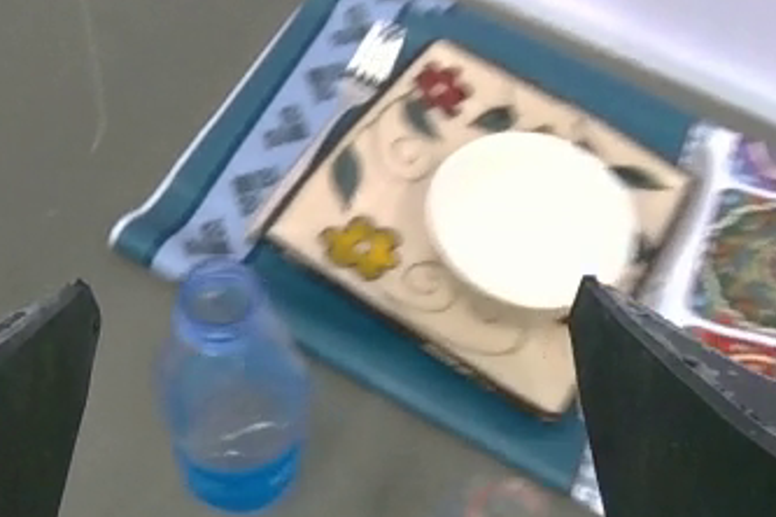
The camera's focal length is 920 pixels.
[request] Teleop here, how wide is the white bowl so I can set the jaws? A rough figure will do. Tell me briefly.
[reply] Best guess: 118 mm.
[request] Tell me the distance from the camera to the placemat at 737,273. A rough figure will do. Tell me briefly.
[reply] Roughly 587 mm from the viewpoint.
[request] Determine the distance from the fork at 369,71 to the blue bottle at 234,380. A rough figure will do. Tell me briefly.
[reply] Roughly 347 mm.
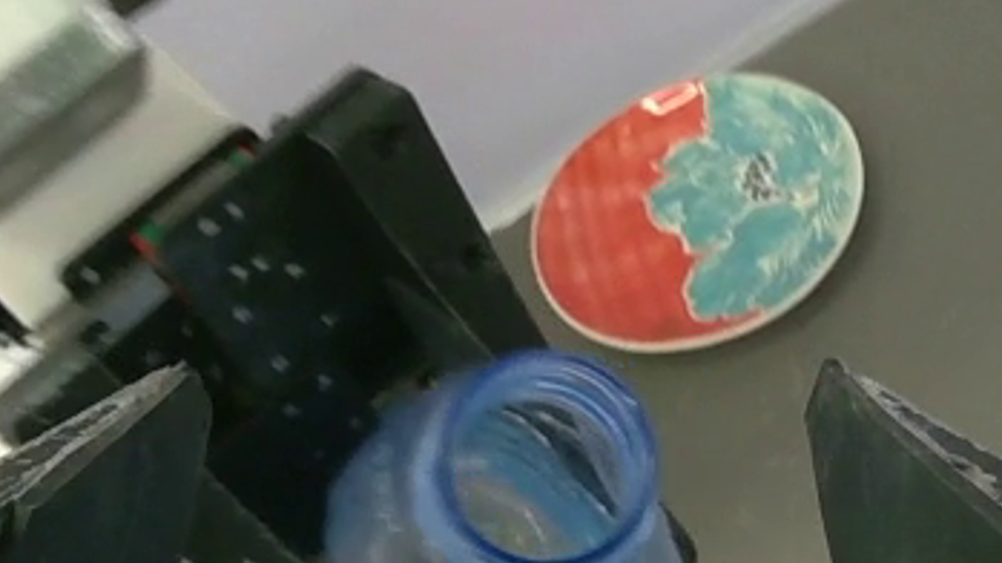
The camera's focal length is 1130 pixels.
[request] Teleop here, how wide is the patterned plate so I can set the jaws? A rough figure will do. Tell me briefly.
[reply] Best guess: 217 mm.
[request] Tell me the distance from the camera to the patterned plate. A rough figure will do. Tell me briefly.
[reply] Roughly 727 mm from the viewpoint.
